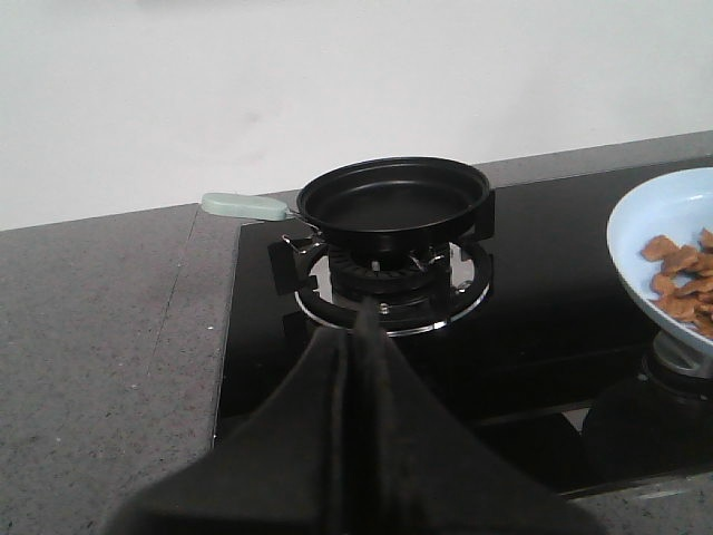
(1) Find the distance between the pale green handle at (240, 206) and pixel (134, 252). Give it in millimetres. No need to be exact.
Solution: 268
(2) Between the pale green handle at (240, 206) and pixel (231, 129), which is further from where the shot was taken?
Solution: pixel (231, 129)
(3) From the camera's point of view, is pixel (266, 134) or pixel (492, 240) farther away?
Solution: pixel (266, 134)
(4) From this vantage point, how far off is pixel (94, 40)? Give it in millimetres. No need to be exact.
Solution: 623
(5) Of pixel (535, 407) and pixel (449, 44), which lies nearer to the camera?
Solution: pixel (535, 407)
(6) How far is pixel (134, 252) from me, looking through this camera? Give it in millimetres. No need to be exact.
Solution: 619
